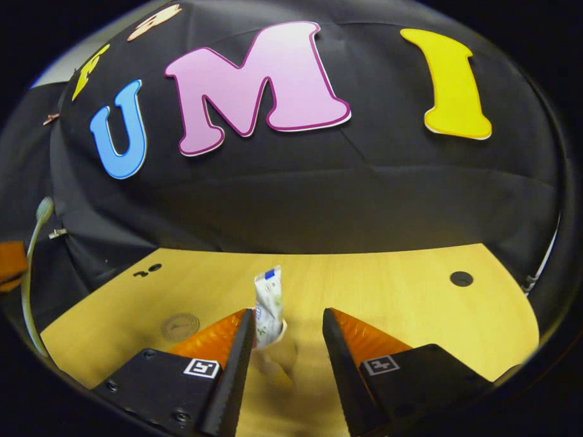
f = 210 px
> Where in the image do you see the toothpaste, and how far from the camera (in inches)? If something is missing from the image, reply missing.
column 268, row 307, 7.2 in
